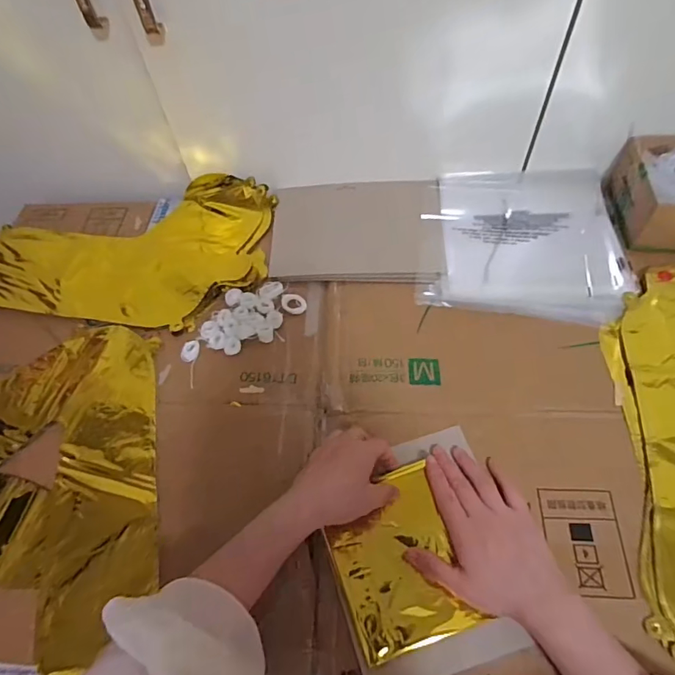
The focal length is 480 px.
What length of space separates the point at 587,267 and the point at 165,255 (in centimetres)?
53.0

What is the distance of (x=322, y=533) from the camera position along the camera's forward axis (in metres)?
0.446

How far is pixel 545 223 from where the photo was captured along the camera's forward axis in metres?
0.635

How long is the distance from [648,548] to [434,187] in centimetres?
48.5

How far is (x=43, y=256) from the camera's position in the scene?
2.190ft

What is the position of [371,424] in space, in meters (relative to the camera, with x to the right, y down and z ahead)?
(0.035, 0.093, 0.509)

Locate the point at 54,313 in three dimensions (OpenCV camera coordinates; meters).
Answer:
(-0.371, -0.031, 0.617)

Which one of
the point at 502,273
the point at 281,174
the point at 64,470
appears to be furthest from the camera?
the point at 281,174

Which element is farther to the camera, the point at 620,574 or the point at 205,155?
the point at 205,155

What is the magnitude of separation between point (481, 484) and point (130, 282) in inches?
19.35

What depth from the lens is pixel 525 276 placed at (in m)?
0.596

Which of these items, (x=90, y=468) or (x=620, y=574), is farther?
(x=90, y=468)

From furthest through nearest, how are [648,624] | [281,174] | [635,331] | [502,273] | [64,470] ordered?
[281,174] → [502,273] → [635,331] → [64,470] → [648,624]

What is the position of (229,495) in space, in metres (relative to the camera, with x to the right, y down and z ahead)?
(-0.110, 0.161, 0.480)

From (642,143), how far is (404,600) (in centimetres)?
60.6

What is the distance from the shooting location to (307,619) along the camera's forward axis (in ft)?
1.373

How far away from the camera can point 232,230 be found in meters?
0.667

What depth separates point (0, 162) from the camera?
0.739 m

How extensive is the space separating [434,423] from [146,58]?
531 mm

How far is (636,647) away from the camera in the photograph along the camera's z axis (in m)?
0.396

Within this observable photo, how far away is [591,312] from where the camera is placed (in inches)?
22.12

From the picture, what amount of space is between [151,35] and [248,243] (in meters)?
0.248

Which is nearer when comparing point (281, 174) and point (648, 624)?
point (648, 624)
